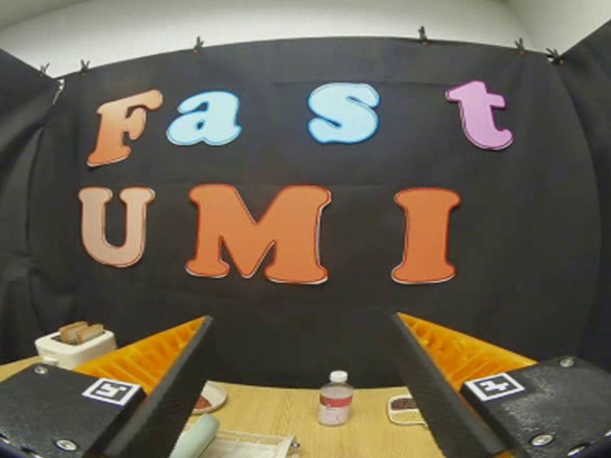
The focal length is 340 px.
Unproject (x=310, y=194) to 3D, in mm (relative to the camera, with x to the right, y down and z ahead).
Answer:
(13, -93, 797)

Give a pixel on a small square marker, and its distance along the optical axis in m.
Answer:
[110, 390], 0.072 m

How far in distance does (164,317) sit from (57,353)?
0.32 meters

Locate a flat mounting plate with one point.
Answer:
(39, 417)

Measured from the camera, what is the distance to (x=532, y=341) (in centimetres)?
71.7

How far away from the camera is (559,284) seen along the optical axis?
72.4 cm

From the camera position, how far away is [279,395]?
31.12 inches

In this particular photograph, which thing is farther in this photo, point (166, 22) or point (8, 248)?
point (166, 22)

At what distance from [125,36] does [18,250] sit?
1154 millimetres

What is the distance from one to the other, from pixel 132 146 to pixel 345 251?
2.240ft

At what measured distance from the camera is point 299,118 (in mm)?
819

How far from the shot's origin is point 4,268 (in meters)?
0.80

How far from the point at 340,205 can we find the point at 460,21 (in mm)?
1311

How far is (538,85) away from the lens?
0.76 m

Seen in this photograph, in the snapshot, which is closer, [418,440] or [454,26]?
[418,440]

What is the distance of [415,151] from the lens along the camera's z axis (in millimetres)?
783

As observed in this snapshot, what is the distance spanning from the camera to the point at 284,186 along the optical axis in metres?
0.81

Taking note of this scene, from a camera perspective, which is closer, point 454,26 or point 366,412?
point 366,412

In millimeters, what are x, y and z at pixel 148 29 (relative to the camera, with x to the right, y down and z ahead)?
(-710, -1019, 1167)
